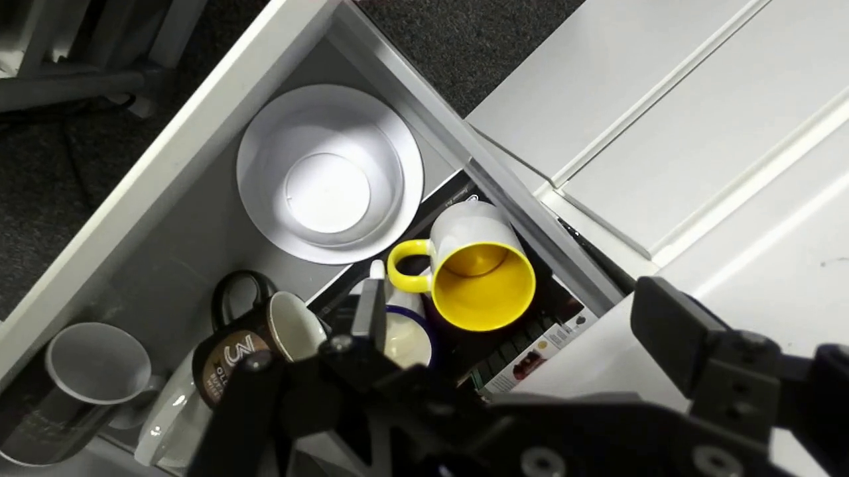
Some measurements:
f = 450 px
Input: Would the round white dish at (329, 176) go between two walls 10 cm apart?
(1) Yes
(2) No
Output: (2)
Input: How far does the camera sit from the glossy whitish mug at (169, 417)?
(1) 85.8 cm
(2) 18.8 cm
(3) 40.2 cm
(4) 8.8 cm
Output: (3)
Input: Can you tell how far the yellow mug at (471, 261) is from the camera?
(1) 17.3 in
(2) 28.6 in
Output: (1)
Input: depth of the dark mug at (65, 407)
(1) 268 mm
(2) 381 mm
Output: (2)
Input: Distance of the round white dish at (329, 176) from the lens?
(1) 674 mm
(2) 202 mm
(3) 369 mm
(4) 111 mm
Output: (3)
